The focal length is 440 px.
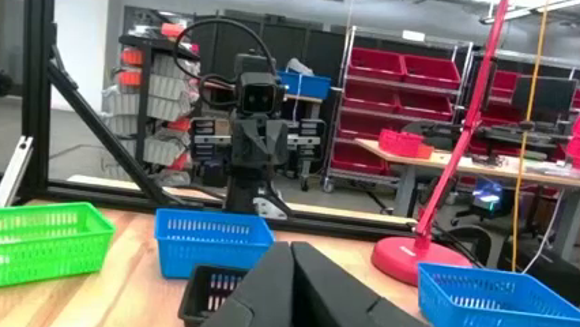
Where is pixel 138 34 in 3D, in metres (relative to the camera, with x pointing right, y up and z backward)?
(-0.879, 0.743, -2.500)

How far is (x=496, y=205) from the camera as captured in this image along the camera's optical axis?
3.735 metres

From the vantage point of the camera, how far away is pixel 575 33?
489.5 centimetres

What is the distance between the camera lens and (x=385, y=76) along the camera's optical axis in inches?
173.11

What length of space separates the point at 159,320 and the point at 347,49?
4197 mm

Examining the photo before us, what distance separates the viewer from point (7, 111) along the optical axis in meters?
4.948

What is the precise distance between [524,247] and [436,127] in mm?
994

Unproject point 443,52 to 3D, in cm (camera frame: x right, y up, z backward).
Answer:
(151.0, 110.0, -460.3)

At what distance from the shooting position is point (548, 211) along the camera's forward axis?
12.329 feet

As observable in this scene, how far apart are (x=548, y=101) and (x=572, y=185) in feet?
4.693

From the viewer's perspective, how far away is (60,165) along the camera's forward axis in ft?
11.697

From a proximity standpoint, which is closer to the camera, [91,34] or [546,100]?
[546,100]

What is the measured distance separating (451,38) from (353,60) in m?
1.192

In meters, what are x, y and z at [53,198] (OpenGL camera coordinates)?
(-0.404, -0.059, -0.714)

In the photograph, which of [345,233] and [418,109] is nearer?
[345,233]

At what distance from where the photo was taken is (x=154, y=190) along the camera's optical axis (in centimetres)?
73.3

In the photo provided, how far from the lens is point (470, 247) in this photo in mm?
797

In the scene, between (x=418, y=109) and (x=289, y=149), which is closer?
(x=289, y=149)

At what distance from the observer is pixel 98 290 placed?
1.525 ft

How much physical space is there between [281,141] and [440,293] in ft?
0.857

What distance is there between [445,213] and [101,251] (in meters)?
4.171

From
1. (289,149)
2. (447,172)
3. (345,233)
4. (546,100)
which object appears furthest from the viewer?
(546,100)

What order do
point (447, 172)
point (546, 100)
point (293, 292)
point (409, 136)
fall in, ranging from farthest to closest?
point (546, 100) > point (409, 136) > point (447, 172) > point (293, 292)
